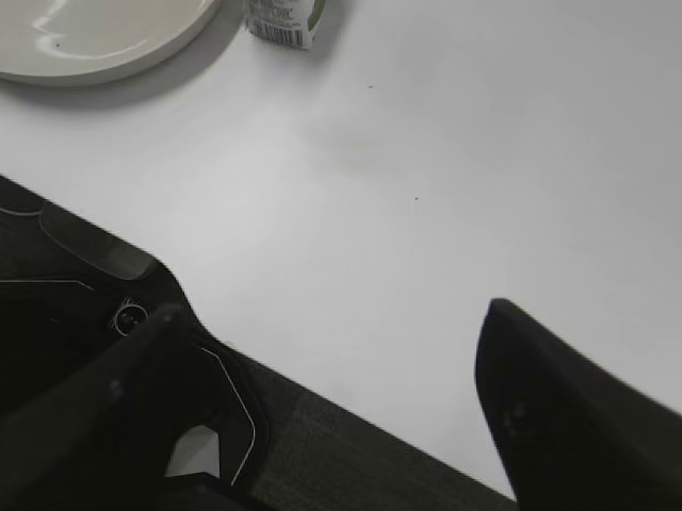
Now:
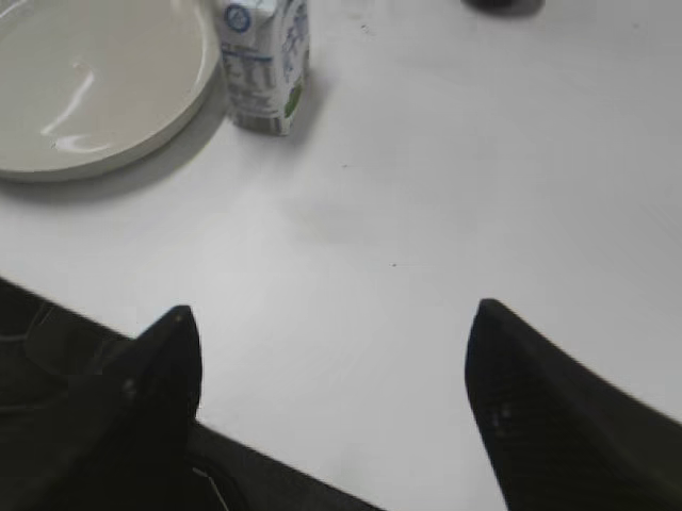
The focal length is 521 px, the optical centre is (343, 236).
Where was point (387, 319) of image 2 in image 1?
[402, 257]
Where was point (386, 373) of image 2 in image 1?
[397, 309]
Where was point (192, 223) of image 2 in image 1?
[205, 141]
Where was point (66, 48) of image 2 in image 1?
out of view
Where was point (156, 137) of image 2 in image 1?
[167, 44]
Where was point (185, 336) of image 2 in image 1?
on the gripper
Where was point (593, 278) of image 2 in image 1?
[617, 228]
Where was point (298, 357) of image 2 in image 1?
[311, 288]
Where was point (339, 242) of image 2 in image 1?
[358, 172]
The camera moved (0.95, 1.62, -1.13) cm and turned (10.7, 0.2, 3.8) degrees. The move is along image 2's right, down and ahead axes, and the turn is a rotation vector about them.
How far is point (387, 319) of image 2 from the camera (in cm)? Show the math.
Same point in image 1: (402, 257)
Lens distortion: small
Without the rotation = (402, 257) rotated by (-10.7, -0.2, -3.8) degrees = (406, 352)
Parallax in y = 352 - 319 = 33 px
Pixels from centre = 352 - 236 = 116 px
Depth = (focal length * move down - pixels from centre * move ahead) / parallax = (521 * 1.62 - 116 * (-1.13)) / 33 = (844.02 - (-131.08)) / 33 = 975.1 / 33 = 29.5 cm
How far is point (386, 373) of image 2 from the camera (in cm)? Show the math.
Same point in image 1: (397, 309)
Lens distortion: small
Without the rotation = (397, 309) rotated by (-10.7, -0.2, -3.8) degrees = (406, 408)
Parallax in y = 408 - 373 = 35 px
Pixels from centre = 408 - 236 = 172 px
Depth = (focal length * move down - pixels from centre * move ahead) / parallax = (521 * 1.62 - 172 * (-1.13)) / 35 = (844.02 - (-194.36)) / 35 = 1038.38 / 35 = 29.7 cm
